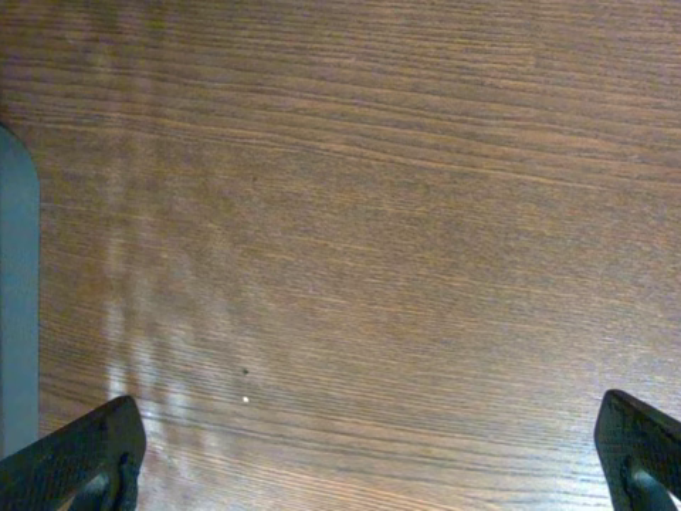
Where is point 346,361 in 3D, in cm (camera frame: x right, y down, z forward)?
(0.4, 5.6, 24.6)

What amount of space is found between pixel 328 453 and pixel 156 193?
17.1 centimetres

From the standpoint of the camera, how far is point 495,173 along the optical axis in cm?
21.9

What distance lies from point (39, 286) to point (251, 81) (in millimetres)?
175

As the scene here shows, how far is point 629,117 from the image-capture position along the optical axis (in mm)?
202

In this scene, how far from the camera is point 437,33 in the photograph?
0.714 ft

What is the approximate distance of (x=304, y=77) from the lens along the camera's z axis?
9.24 inches

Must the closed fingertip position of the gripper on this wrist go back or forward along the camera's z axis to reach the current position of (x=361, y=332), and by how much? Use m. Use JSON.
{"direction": "forward", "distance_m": 0.148}

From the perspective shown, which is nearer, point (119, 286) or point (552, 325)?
point (552, 325)

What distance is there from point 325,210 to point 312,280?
37mm

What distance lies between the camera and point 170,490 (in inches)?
11.04

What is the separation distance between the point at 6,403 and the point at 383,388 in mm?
205

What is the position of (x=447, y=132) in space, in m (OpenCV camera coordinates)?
(0.052, -0.060, 0.222)

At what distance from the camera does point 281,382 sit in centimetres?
25.6

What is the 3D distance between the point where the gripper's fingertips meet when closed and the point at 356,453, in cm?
17.3

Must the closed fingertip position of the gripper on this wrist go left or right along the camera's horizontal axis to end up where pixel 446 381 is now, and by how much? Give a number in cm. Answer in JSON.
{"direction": "right", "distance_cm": 4.9}

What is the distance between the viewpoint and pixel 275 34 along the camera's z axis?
0.773ft

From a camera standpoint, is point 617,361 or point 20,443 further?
point 20,443

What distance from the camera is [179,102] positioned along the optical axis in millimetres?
251

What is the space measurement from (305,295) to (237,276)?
0.04 m

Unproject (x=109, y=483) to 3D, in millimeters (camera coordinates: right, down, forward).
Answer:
(-42, 42, 87)

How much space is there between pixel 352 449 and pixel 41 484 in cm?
20.1

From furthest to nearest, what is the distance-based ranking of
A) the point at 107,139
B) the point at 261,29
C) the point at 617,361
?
the point at 107,139, the point at 261,29, the point at 617,361

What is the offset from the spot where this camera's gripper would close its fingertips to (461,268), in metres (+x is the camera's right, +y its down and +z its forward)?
(0.055, -0.027, 0.132)

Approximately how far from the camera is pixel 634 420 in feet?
0.26

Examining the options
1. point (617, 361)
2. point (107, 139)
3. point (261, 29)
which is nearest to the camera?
point (617, 361)

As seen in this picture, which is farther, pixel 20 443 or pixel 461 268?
pixel 20 443
